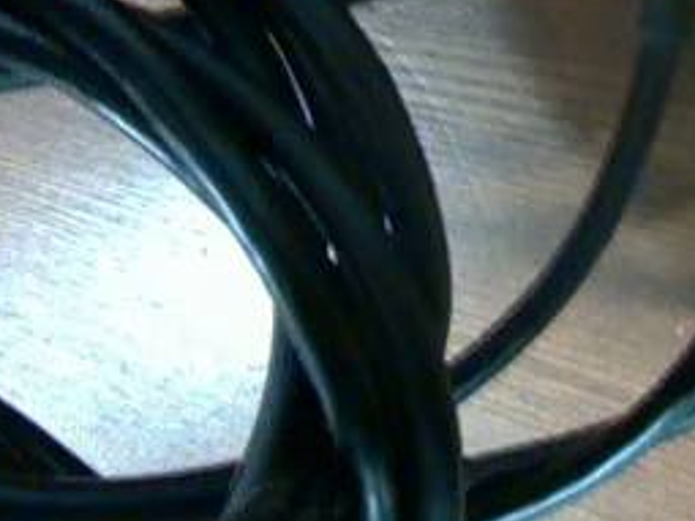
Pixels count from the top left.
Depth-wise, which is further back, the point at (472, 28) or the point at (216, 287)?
My answer is the point at (216, 287).
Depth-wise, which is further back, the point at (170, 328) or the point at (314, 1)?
My answer is the point at (170, 328).
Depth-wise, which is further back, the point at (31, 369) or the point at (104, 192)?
My answer is the point at (31, 369).
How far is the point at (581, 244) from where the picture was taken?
13.3 cm.
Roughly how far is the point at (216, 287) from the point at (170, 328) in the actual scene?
About 2.3 cm, straight-line.
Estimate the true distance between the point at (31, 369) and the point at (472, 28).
About 18.4 cm.
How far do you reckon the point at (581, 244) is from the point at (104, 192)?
It's about 12.4 cm.
